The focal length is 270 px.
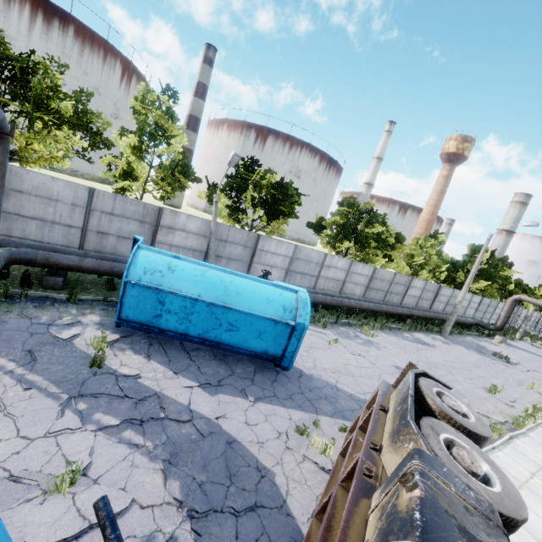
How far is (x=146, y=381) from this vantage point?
22.5 feet

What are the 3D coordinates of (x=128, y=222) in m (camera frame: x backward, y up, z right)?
(-12.89, 2.32, -6.79)

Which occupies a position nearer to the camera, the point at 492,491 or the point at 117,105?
the point at 492,491

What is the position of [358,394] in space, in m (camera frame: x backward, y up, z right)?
(-9.51, -4.32, 3.08)

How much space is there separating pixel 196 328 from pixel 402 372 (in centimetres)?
567

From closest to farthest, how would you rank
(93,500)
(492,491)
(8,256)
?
(492,491) → (93,500) → (8,256)

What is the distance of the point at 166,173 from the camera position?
17.6 metres

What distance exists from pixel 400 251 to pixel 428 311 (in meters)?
6.30

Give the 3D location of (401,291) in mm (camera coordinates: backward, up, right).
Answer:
(-26031, -1993, 12568)

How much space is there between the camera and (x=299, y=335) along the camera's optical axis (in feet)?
27.8

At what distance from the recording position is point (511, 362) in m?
21.0

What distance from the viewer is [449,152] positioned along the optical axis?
2997 inches

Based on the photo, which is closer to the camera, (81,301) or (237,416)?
(237,416)

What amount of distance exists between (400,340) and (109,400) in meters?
16.8

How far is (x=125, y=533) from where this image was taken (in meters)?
3.85

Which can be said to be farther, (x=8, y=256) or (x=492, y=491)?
(x=8, y=256)

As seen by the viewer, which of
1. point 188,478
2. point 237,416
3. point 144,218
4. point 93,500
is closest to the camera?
point 93,500

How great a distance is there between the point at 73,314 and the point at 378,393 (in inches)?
361

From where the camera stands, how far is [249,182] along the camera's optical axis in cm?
1923

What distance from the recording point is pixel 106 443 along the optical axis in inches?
197

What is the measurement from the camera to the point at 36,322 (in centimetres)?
777

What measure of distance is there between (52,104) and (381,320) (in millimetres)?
22630

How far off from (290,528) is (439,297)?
102 feet
